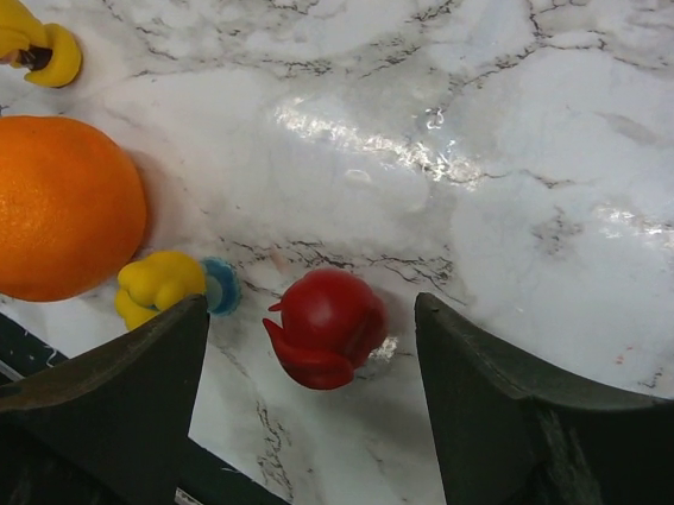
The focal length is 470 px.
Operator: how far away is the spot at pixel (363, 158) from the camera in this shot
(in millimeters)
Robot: 184 millimeters from the camera.
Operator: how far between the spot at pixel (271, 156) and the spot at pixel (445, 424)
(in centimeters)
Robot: My estimate is 12.9 centimeters.
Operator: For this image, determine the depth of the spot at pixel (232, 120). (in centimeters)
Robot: The spot at pixel (232, 120) sits about 20.2 centimeters away.
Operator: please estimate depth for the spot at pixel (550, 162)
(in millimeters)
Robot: Estimated at 163 millimeters.
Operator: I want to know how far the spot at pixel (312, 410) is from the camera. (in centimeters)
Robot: That's 19.0 centimeters.
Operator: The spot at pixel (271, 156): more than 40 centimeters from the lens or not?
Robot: Nope.
